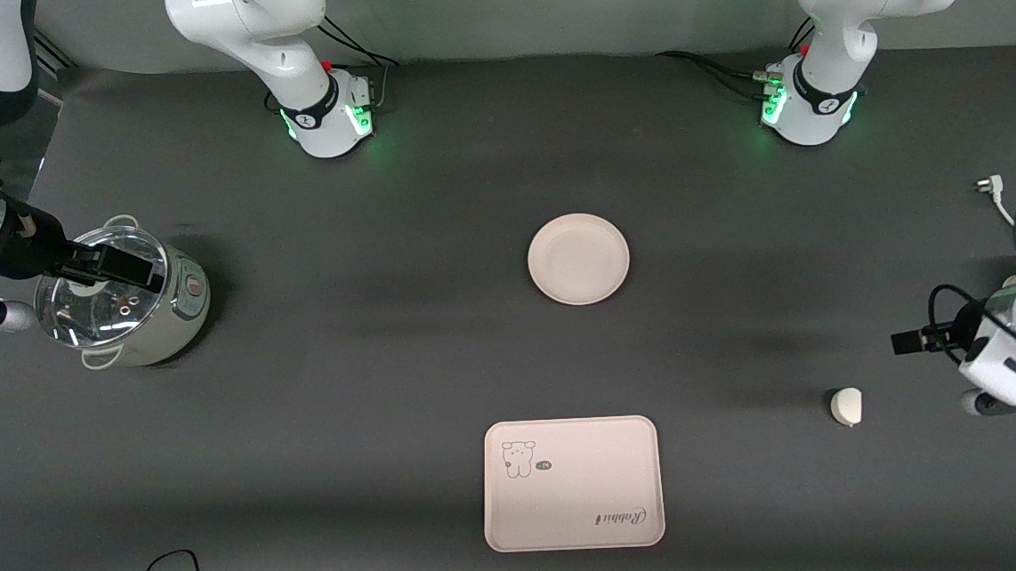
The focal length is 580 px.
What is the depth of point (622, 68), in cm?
131.1
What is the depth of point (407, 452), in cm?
103.7
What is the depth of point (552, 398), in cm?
106.5
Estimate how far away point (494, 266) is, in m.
1.159
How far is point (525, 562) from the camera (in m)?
0.967
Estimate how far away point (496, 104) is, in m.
1.285
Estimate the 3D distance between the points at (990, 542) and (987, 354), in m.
0.552
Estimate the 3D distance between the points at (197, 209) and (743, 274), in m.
1.142
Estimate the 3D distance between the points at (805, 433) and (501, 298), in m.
0.606
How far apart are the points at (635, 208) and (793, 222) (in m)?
0.315
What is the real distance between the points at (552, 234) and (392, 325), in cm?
36.2
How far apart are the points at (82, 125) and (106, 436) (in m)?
0.757
